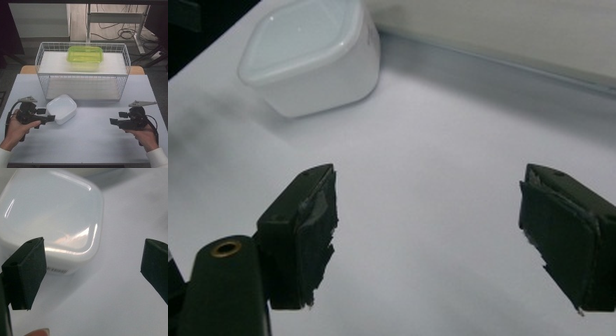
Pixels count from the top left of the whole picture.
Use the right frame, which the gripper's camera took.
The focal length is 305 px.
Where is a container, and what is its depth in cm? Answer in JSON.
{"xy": [313, 53], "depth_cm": 25.0}
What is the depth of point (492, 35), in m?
0.263
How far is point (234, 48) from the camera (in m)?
0.448
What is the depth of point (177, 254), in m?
0.277
